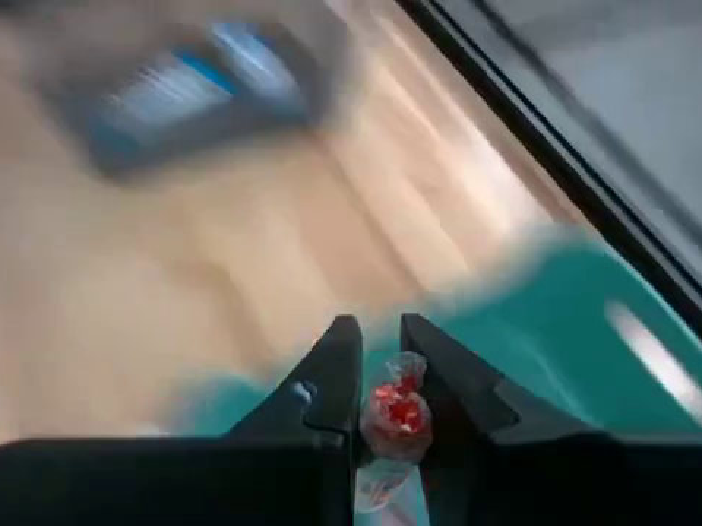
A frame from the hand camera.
Q1. From pixel <598, 259>, how far is pixel <291, 27> in millimeters?
A1. ~291mm

Q2. What's the depth of pixel <598, 259> in this frame in millimeters?
A2. 212mm.

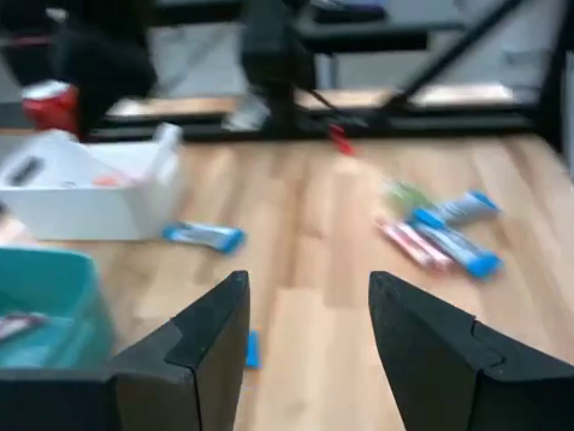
Q3. From pixel <131, 124>, how far is pixel <9, 78> in millimeters?
A3. ~3913mm

Q4. What's the depth of pixel <131, 124> in this frame in millimeters?
A4. 653mm.

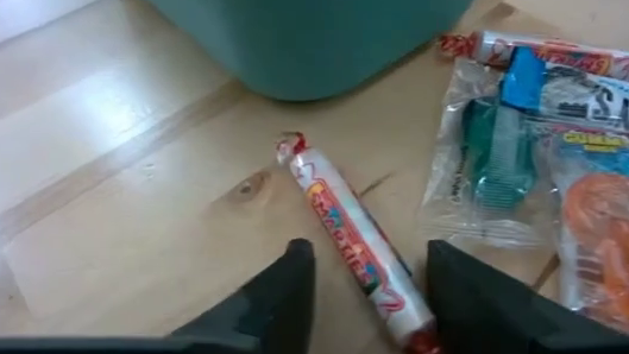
Q5. From pixel <174, 246>, how far is pixel <225, 122> in millimeters?
A5. ~50mm

Q6. What's the depth of pixel <568, 152> in this frame in millimeters?
A6. 112mm.

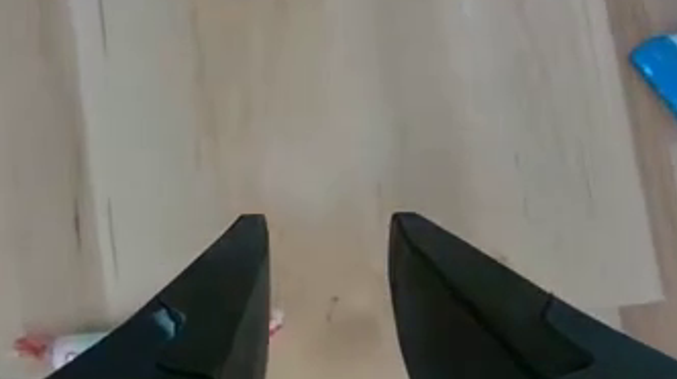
Q7. From pixel <359, 253>, how far is pixel <49, 347> in millimeters?
A7. ~111mm

Q8. What's the depth of pixel <82, 180> in this frame in millimeters?
A8. 226mm.

